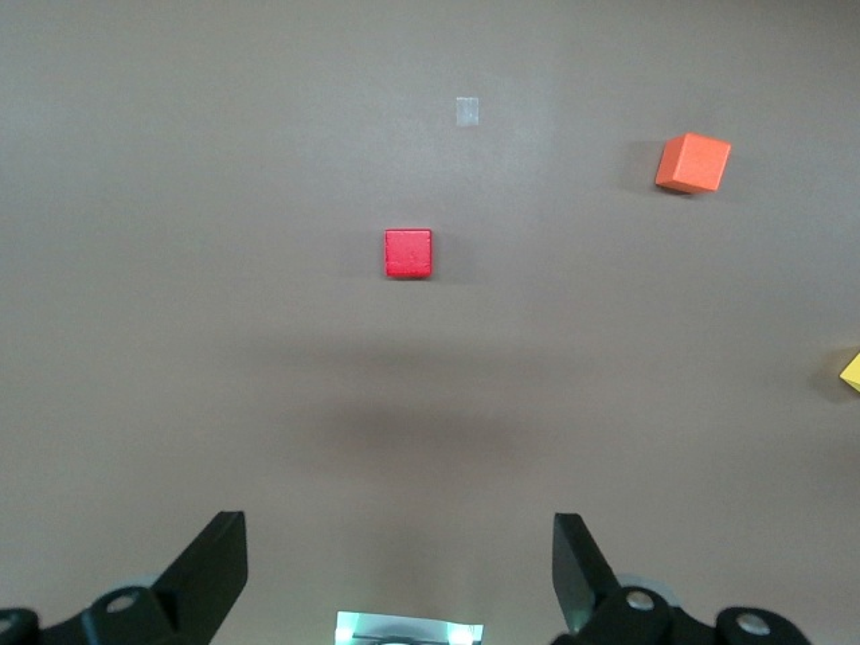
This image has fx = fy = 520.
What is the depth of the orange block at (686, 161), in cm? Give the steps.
Real size ≈ 6.2 cm
Endpoints: (663, 156), (723, 171)
Size in pixels = √((723 - 663)² + (171 - 156)²) = 62 px
Distance = focal length · real size / size in pixels = 520 · 6.2 / 62 = 52.0 cm
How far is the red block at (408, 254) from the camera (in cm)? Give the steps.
Real size ≈ 5.1 cm
Endpoints: (408, 229), (408, 277)
Size in pixels = 277 - 229 = 48 px
Distance = focal length · real size / size in pixels = 520 · 5.1 / 48 = 55.2 cm
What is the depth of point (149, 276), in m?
0.602
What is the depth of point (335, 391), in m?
0.631
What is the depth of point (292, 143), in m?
0.573
